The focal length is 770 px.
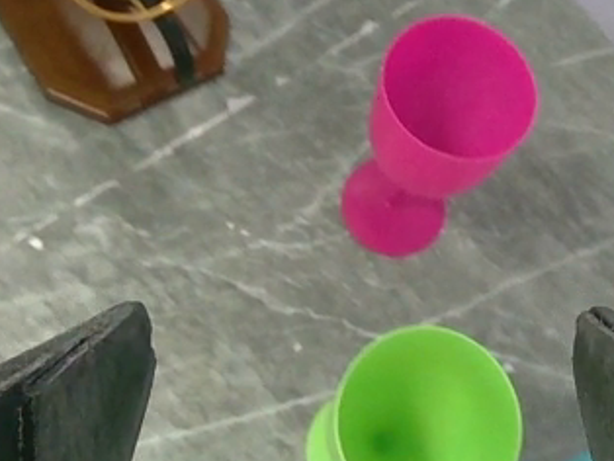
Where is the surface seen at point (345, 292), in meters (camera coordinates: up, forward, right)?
(-0.041, 0.514, 0.026)

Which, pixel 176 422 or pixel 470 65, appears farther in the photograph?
pixel 176 422

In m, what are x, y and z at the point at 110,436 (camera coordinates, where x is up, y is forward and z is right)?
(-0.034, 0.129, -0.032)

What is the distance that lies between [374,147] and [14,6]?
289 mm

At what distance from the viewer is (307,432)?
48.1 cm

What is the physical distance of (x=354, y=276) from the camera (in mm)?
518

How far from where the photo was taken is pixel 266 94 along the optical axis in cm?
55.8

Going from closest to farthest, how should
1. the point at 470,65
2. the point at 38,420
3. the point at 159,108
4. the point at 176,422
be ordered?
the point at 38,420 → the point at 470,65 → the point at 176,422 → the point at 159,108

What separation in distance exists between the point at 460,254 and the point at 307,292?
0.361 feet

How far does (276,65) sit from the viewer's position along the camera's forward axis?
56.7 centimetres

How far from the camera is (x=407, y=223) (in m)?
0.529

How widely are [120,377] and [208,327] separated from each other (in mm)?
367

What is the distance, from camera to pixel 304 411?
0.486 m

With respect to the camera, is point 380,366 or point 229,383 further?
point 229,383

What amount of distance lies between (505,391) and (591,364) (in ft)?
0.694

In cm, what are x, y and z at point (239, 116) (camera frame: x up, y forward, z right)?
(8.1, 55.0, -4.6)

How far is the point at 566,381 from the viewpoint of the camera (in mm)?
506

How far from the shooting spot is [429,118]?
457 mm

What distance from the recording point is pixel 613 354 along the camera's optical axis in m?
0.122

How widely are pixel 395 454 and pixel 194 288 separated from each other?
169mm

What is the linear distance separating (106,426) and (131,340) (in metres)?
0.018

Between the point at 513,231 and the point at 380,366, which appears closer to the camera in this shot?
the point at 380,366

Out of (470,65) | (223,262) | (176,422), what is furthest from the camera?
(223,262)
